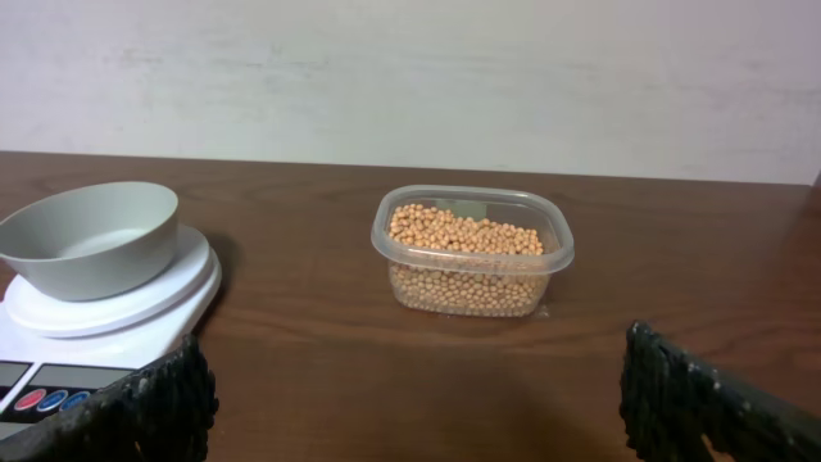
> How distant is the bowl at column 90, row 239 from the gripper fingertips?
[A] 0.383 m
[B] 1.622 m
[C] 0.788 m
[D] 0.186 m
A
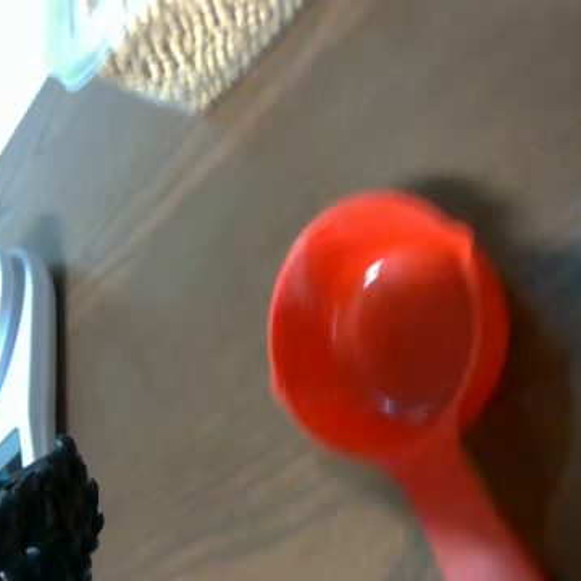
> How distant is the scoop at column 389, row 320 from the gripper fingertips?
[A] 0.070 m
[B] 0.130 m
A
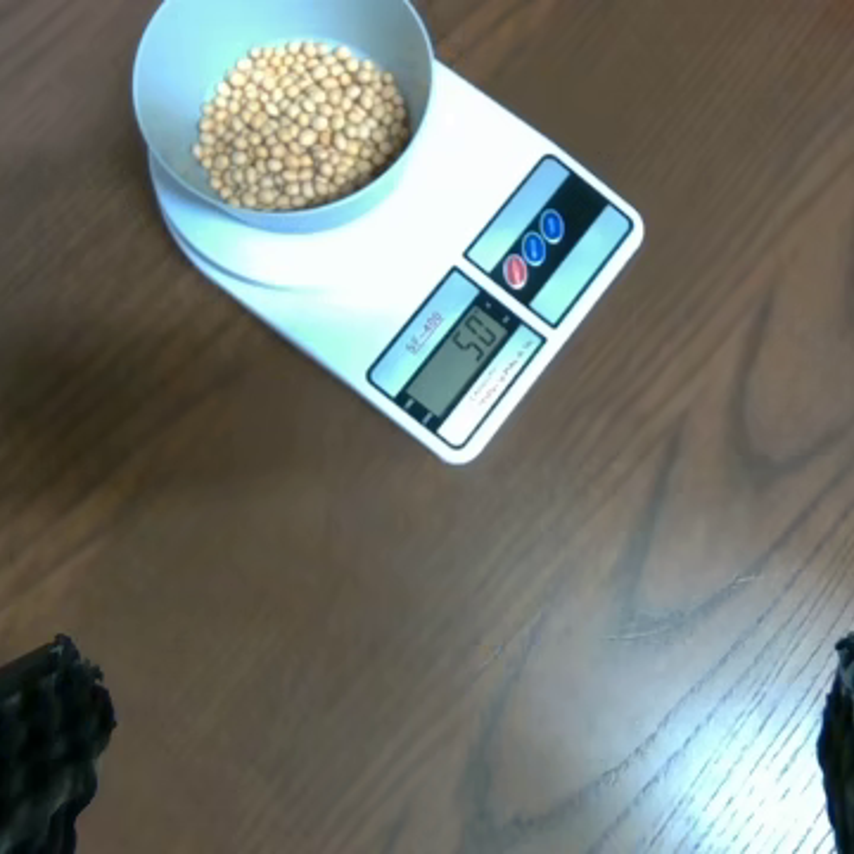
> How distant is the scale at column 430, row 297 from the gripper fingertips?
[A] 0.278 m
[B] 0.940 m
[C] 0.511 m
A
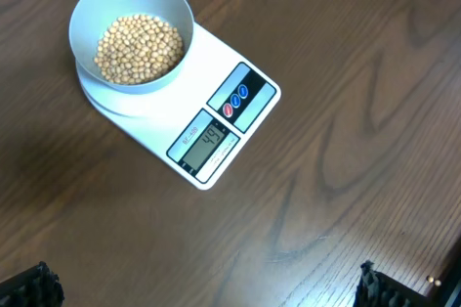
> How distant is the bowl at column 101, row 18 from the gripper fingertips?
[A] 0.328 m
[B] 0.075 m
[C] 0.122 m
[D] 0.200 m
A
